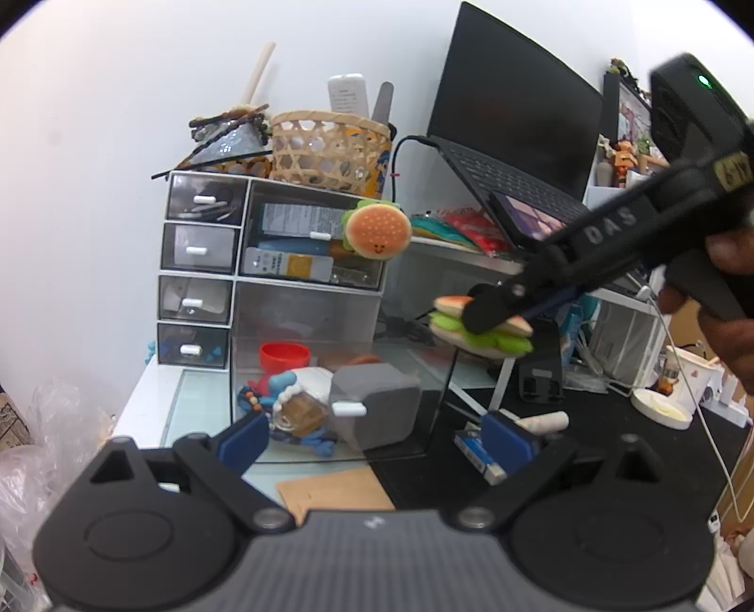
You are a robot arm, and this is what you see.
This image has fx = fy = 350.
If the laptop at (514, 124) were packed so it is in the same image column as the burger plush at (375, 230), would that mean pushing it right?
No.
Would a student be correct in claiming the camera is closer to the burger plush at (375, 230) than to the laptop at (514, 124)?
Yes.
If a hand at the photo's centre reaches for the laptop at (514, 124), does it go right or left?
Right.
